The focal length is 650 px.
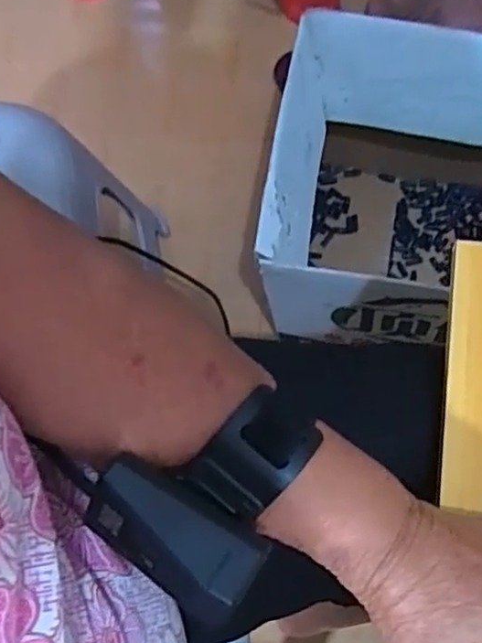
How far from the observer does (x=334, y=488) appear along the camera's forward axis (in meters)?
0.263

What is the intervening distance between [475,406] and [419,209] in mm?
633

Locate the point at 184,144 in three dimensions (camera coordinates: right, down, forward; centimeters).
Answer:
(-7.1, -24.4, 97.4)

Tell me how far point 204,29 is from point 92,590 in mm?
966

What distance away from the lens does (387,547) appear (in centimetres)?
25.6

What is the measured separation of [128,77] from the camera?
1.134 m

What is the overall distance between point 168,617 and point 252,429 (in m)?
0.115

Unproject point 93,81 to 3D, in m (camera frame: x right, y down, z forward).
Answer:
(-0.224, -0.376, 1.142)

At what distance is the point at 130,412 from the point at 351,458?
0.311 ft

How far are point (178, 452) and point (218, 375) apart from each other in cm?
3.5

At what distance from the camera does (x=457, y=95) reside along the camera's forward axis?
715 millimetres

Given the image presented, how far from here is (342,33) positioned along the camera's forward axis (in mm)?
692

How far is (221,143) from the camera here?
959 mm

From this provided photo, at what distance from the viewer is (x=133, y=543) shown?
0.245m

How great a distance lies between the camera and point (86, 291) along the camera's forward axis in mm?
260

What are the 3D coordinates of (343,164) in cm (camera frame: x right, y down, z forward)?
(14.9, -21.4, 92.3)

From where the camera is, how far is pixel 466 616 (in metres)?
0.242

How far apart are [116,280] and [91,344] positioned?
0.029m
